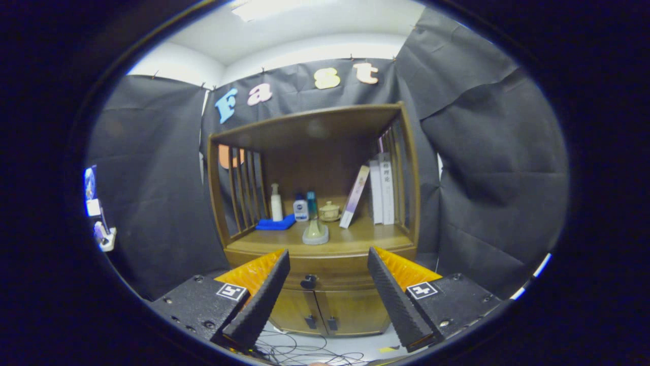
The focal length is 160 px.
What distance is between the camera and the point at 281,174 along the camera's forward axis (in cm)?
71.4

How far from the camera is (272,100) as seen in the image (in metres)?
1.031

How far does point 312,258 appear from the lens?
355mm

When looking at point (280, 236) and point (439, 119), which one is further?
point (439, 119)

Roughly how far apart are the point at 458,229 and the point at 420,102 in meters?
0.926

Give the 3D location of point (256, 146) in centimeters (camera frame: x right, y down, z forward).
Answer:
(-28.6, -17.4, 57.7)

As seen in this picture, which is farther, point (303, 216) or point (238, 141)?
point (303, 216)

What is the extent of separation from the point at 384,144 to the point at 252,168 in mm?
535

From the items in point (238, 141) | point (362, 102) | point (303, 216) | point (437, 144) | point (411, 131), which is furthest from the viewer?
point (362, 102)

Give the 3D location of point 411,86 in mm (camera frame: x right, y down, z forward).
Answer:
(586, -815, 847)

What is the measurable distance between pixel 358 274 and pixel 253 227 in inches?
17.18

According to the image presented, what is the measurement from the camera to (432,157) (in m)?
0.884

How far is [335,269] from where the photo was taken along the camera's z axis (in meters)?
0.350

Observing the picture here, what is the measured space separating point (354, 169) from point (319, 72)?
40.59 inches

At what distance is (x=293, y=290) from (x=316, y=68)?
1.572m

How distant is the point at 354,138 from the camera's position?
0.622 meters

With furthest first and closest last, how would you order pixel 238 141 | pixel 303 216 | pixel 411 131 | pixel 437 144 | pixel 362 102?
pixel 362 102 > pixel 437 144 > pixel 303 216 > pixel 238 141 > pixel 411 131

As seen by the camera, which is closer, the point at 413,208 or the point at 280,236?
the point at 413,208

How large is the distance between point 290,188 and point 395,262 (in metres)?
0.654

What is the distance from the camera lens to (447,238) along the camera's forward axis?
0.730 m

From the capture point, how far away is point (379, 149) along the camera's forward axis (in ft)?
2.097

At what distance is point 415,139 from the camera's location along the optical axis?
3.032ft

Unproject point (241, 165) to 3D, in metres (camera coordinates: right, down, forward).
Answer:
(-0.357, -0.093, 0.591)
